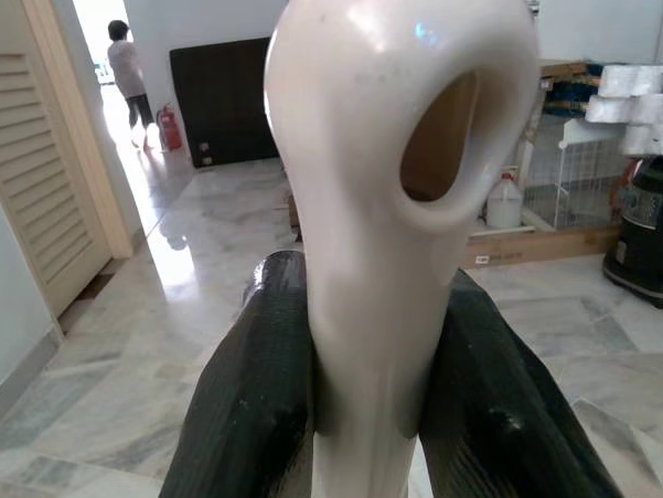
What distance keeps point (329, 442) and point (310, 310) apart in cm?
2.7

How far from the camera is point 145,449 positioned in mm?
1062

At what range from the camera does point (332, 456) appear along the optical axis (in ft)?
0.264

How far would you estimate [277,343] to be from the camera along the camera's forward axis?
0.060m

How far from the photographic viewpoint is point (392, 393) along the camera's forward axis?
0.223 ft

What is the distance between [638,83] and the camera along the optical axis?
1458mm

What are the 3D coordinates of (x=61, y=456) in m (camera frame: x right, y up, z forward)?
(-0.646, -0.496, 1.071)

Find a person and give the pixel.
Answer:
(127, 65)

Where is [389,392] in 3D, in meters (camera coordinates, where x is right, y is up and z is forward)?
(0.009, -0.022, 0.068)

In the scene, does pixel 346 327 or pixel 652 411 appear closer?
pixel 346 327

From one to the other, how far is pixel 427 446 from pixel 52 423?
4.579ft

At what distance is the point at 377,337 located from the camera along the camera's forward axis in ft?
0.200

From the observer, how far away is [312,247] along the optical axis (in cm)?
6.0

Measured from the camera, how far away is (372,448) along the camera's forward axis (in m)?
0.076

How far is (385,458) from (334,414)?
0.050ft

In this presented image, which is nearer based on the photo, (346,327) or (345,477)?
(346,327)

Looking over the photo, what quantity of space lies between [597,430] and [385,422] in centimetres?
115.1

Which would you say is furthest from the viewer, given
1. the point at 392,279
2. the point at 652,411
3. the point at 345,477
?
the point at 652,411
